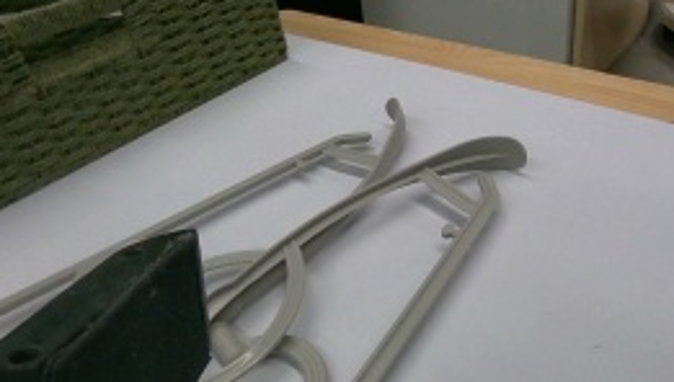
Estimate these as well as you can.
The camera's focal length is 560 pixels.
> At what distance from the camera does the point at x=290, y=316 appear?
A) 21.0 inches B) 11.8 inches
B
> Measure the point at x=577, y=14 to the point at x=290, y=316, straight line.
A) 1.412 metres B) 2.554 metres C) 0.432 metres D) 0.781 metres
A
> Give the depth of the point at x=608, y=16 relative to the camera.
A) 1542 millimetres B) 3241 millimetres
A
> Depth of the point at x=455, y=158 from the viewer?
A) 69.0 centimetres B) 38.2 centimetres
B
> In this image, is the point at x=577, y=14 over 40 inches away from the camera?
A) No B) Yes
B
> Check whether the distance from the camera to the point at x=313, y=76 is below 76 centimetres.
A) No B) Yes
B
